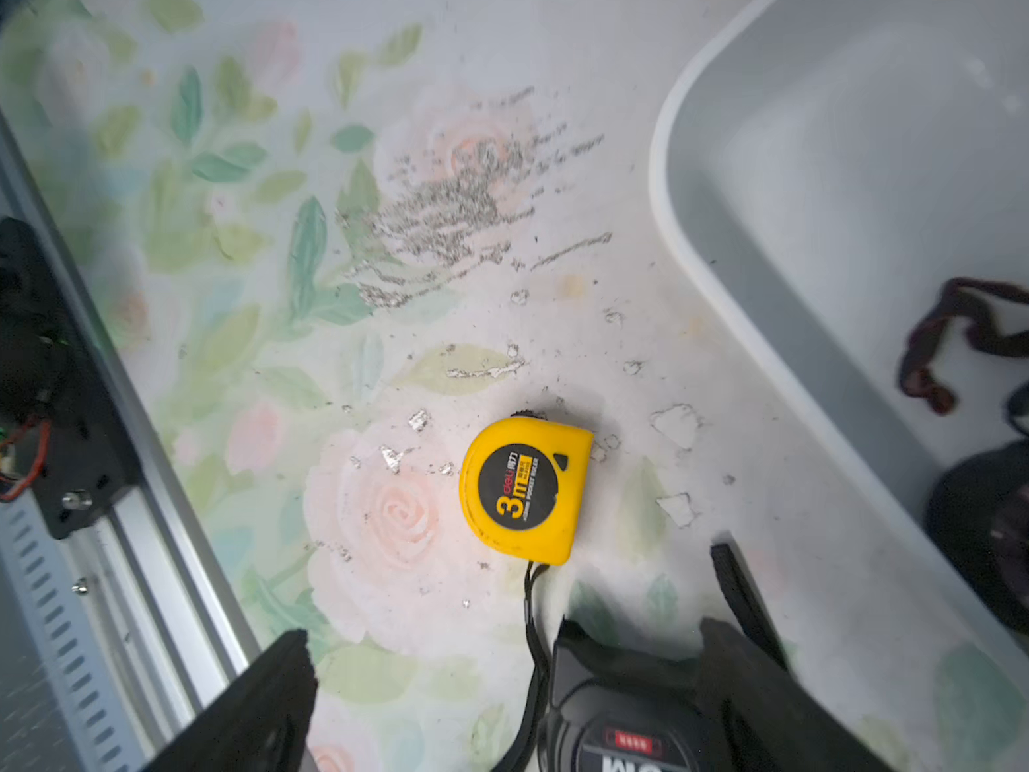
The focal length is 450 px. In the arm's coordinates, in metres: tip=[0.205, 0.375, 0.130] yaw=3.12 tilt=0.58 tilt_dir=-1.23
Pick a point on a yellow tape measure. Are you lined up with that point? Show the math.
Yellow tape measure: pixel (524, 491)
Where the gripper would land: (549, 537)
Error right in the picture ≈ -0.010 m
Error up in the picture ≈ 0.018 m
Picture right, in the arm's axes = (cos(yaw), sin(yaw)) = (cos(3.12), sin(3.12)) = (-1.000, 0.022)
Picture up, in the arm's axes = (-sin(yaw), cos(yaw)) = (-0.022, -1.000)
Move = error right × picture right + error up × picture up = -0.010 × (-1.000, 0.022) + 0.018 × (-0.022, -1.000) = (0.010, -0.018) m
Goal = tip + move = (0.205, 0.375) + (0.010, -0.018) = (0.215, 0.357) m
Distance to move = √(0.010² + (-0.018)²) = 0.021 m
Lined up (within 0.02 m)? 0.021 ≥ 0.02, so no
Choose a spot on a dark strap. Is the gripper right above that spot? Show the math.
Dark strap: pixel (1008, 336)
Where the gripper would land: (549, 537)
Error right in the picture ≈ 0.177 m
Error up in the picture ≈ 0.078 m
Picture right, in the arm's axes = (cos(yaw), sin(yaw)) = (cos(3.12), sin(3.12)) = (-1.000, 0.022)
Picture up, in the arm's axes = (-sin(yaw), cos(yaw)) = (-0.022, -1.000)
Move = error right × picture right + error up × picture up = 0.177 × (-1.000, 0.022) + 0.078 × (-0.022, -1.000) = (-0.179, -0.074) m
Goal = tip + move = (0.205, 0.375) + (-0.179, -0.074) = (0.026, 0.301) m
Distance to move = √((-0.179)² + (-0.074)²) = 0.194 m
Lined up (within 0.02 m)? 0.194 ≥ 0.02, so no
